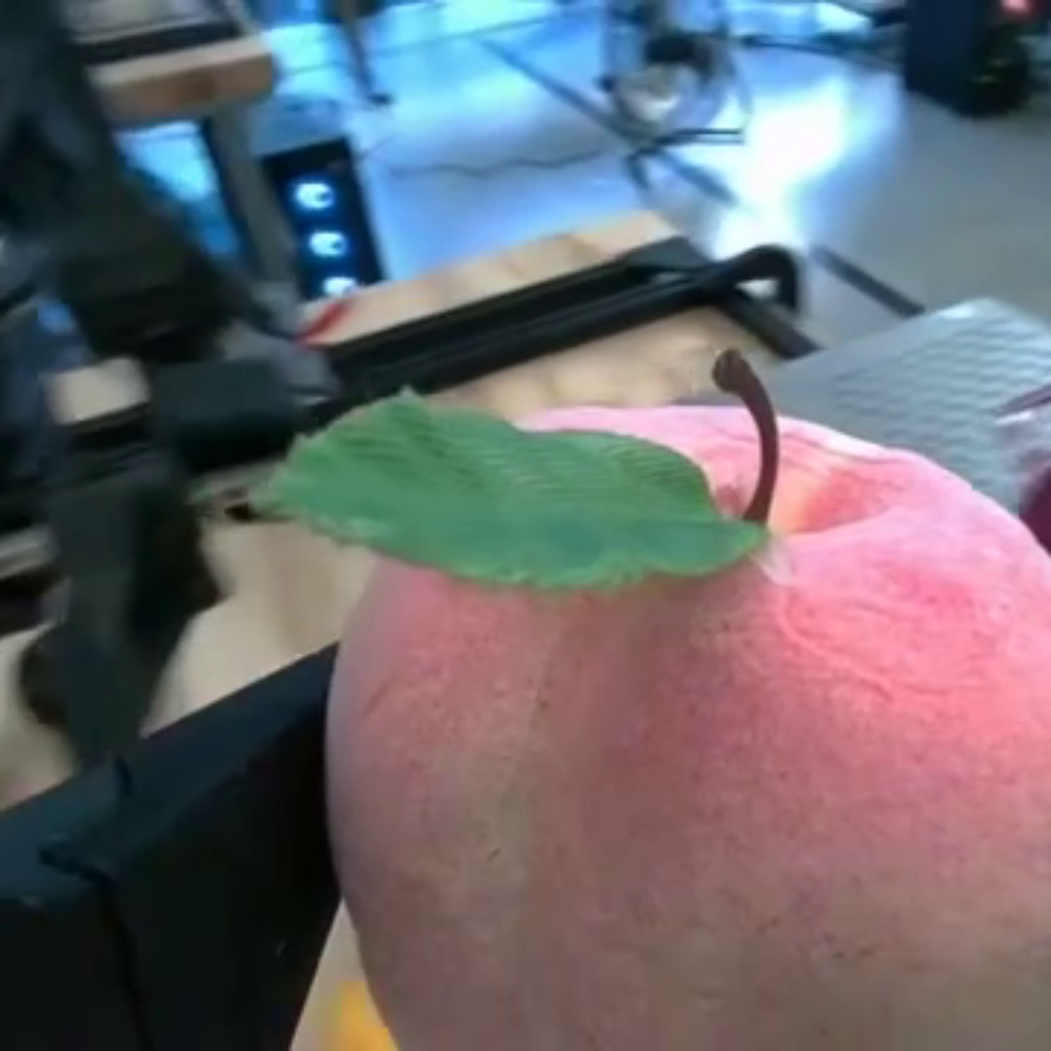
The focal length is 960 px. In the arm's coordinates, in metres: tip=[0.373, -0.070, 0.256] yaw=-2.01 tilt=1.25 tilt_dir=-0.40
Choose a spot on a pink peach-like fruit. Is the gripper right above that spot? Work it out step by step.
Pink peach-like fruit: pixel (731, 728)
Where the gripper would land: (735, 684)
Gap right in the image ≈ -0.001 m
Gap up in the image ≈ -0.029 m
Image right, in the arm's axes = (cos(yaw), sin(yaw)) = (cos(-2.01), sin(-2.01)) = (-0.425, -0.905)
Image up, in the arm's axes = (-sin(yaw), cos(yaw)) = (0.905, -0.425)
Move = gap right · image right + gap up · image up = -0.001 · (-0.425, -0.905) + (-0.029) · (0.905, -0.425) = (-0.026, 0.013) m
Target = tip + move = (0.373, -0.070) + (-0.026, 0.013) = (0.347, -0.057) m
Distance to move = √((-0.026)² + 0.013²) = 0.029 m
Lined up (within 0.02 m)? 0.029 ≥ 0.02, so no
